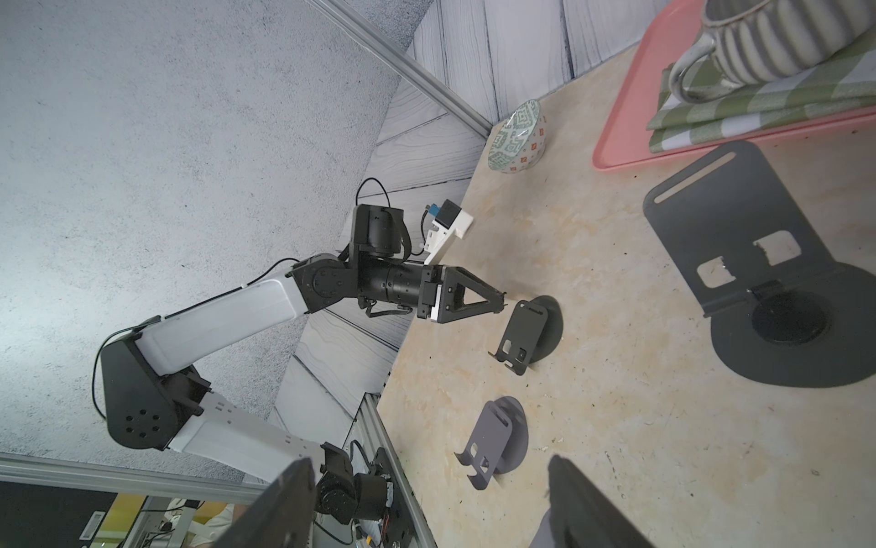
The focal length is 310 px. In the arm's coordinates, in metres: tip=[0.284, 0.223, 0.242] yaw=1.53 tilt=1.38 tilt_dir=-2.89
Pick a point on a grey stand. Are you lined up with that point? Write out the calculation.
Grey stand: pixel (494, 451)
Spot straight below the gripper: (741, 539)
Error right in the image ≈ -0.185 m
Error up in the image ≈ 0.092 m
Image right, in the arm's axes = (cos(yaw), sin(yaw)) = (cos(1.53), sin(1.53)) = (0.041, 0.999)
Image up, in the arm's axes = (-sin(yaw), cos(yaw)) = (-0.999, 0.041)
Move = error right * image right + error up * image up = -0.185 * (0.041, 0.999) + 0.092 * (-0.999, 0.041) = (-0.099, -0.181) m
New position = tip + move = (0.284, 0.223) + (-0.099, -0.181) = (0.185, 0.042) m
Distance to move = sqrt((-0.099)^2 + (-0.181)^2) = 0.206 m
Lined up (within 0.02 m)? 0.206 >= 0.02, so no
